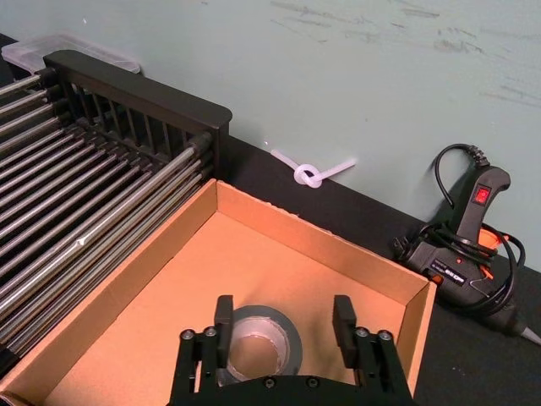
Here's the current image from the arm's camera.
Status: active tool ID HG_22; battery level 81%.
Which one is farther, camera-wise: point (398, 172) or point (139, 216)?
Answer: Point (398, 172).
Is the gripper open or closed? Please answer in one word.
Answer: Open
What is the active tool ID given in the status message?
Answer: The active tool ID is HG_22.
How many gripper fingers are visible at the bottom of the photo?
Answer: Two gripper fingers
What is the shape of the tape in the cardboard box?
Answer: The tape is ring-shaped.
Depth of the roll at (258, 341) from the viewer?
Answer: 24.6 cm.
